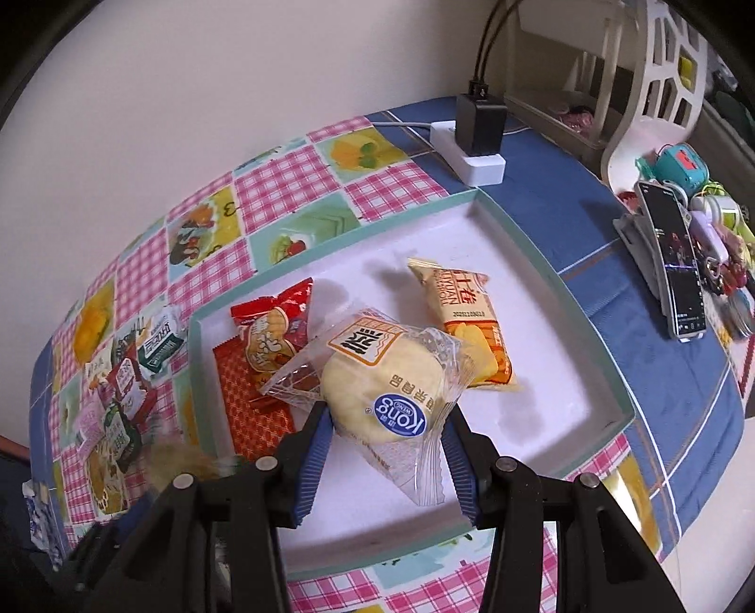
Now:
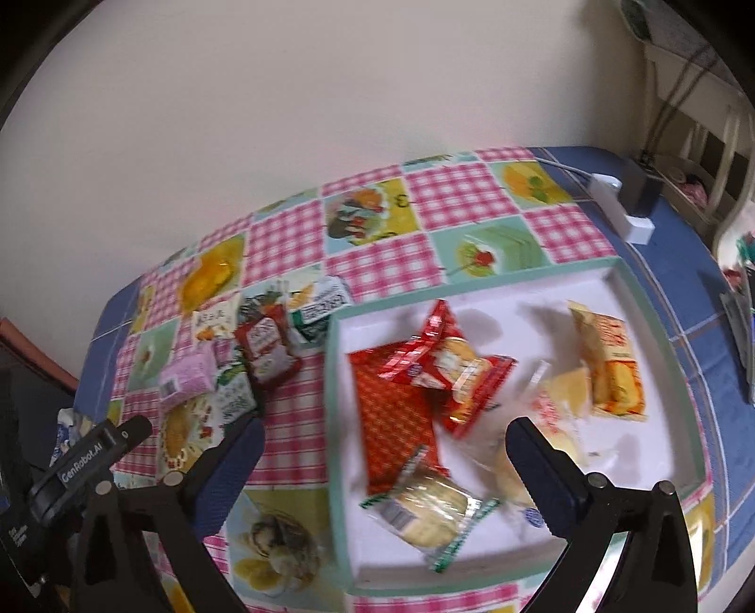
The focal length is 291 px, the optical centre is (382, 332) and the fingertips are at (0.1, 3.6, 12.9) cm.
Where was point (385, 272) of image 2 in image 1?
[210, 288]
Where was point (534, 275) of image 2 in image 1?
[325, 250]
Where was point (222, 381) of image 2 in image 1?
[107, 423]
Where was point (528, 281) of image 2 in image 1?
[319, 259]
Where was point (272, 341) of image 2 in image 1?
[130, 379]
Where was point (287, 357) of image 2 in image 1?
[141, 391]
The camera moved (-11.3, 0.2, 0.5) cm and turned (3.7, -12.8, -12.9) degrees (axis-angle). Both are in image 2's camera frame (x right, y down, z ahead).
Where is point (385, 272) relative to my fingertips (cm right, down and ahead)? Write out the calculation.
Same point in image 1: (210, 288)
Lens distortion: too large to triangulate
Estimated depth ≈ 30.9 cm
Right of the camera = (x - centre x) * depth / focal length = (385 - 382) * 30.9 / 291 = 0.3 cm
Down from the camera = (y - centre y) * depth / focal length = (272 - 332) * 30.9 / 291 = -6.4 cm
Offset = (right, down, depth) - fingertips = (0.3, -6.4, 30.9) - (0.1, 3.6, 12.9) = (0.2, -10.0, 18.0) cm
Is that point where the fingertips would close? no
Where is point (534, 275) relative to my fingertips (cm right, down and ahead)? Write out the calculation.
Same point in image 1: (325, 250)
Lens distortion: too large to triangulate
Estimated depth ≈ 23.4 cm
Right of the camera ≈ 13.8 cm
Down from the camera ≈ -5.2 cm
Offset = (right, down, depth) - fingertips = (13.8, -5.2, 23.4) - (0.1, 3.6, 12.9) = (13.7, -8.8, 10.5) cm
Is that point where the fingertips would close? no
